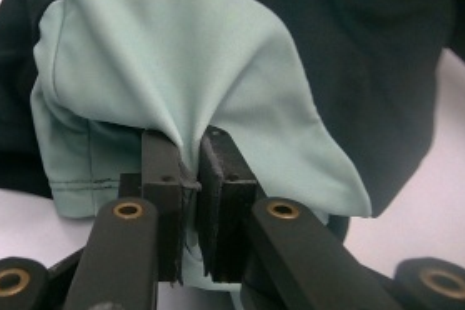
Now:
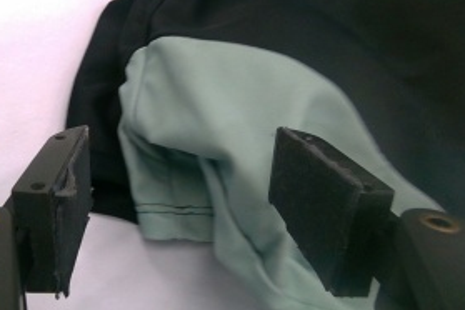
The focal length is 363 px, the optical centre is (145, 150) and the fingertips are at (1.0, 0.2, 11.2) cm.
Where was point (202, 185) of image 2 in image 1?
[121, 154]
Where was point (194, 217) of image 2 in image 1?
[111, 191]
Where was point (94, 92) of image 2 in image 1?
out of view
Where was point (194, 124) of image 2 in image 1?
[120, 89]
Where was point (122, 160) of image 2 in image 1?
[33, 132]
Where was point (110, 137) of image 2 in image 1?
[19, 106]
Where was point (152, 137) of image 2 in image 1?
[76, 108]
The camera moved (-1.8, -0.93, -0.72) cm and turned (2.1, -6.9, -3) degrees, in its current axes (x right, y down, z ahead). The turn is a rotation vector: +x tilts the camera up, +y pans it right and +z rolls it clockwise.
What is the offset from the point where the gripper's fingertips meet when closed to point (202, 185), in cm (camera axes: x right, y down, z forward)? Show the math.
Match in image 1: (121, 154)
Lens distortion: small
Corrected for the turn = (121, 154) rotated by (-2.1, 6.9, 3) degrees = (164, 167)
Parallax in x = 164 − 202 = -38 px
Pixels from centre = 164 − 145 = 19 px
Depth = (focal length × move right − pixels from centre × move ahead) / parallax = (363 × (-1.8) − 19 × (-0.72)) / (-38) = (-653.4 − (-13.68)) / (-38) = -639.72 / (-38) = 16.8 cm
Right of the camera = (x − centre x) × depth / focal length = (202 − 145) × 16.8 / 363 = 2.6 cm
Down from the camera = (y − centre y) × depth / focal length = (185 − 150) × 16.8 / 363 = 1.6 cm
From the fingertips = (right, down, depth) − fingertips = (2.6, 1.6, 16.8) − (1.0, 0.2, 11.2) = (1.6, 1.4, 5.6) cm
Between the fingers? no
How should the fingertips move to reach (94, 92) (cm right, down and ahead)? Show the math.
Match in image 1: out of view, so can't triangulate
Estimated depth ≈ 18.3 cm
Right of the camera = (x − centre x) × depth / focal length = (94 − 145) × 18.3 / 363 = -2.6 cm
Down from the camera = (y − centre y) × depth / focal length = (92 − 150) × 18.3 / 363 = -2.9 cm
From the fingertips = (right, down, depth) − fingertips = (-2.6, -2.9, 18.3) − (1.0, 0.2, 11.2) = (-3.6, -3.1, 7.1) cm
Between the fingers? no
